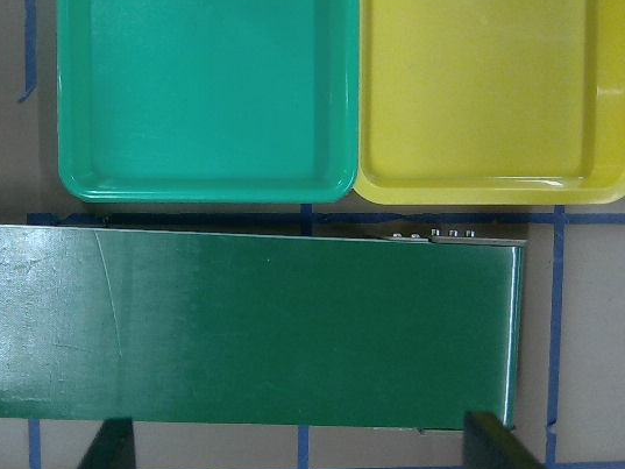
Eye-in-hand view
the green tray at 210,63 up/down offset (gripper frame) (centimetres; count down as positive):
-16.9
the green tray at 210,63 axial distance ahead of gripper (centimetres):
33.4
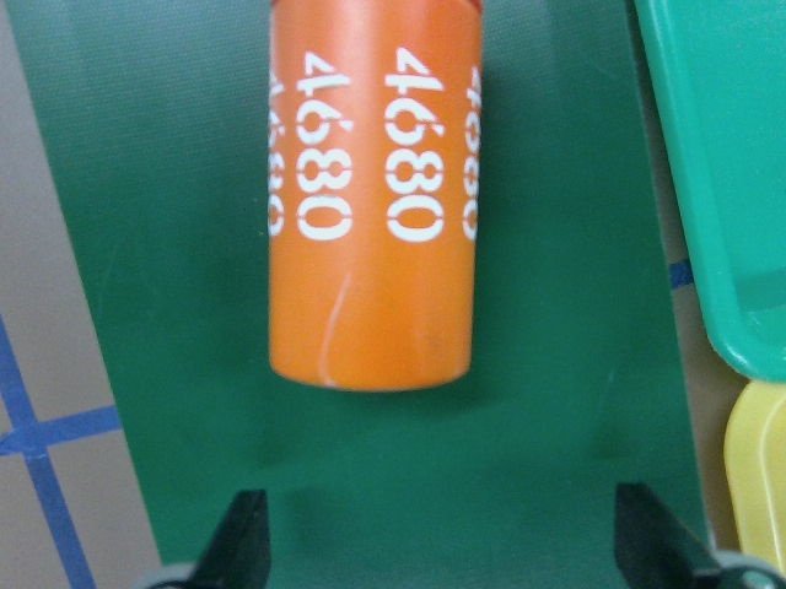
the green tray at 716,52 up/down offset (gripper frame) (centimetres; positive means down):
-14.0
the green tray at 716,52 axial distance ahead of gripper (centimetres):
6.1
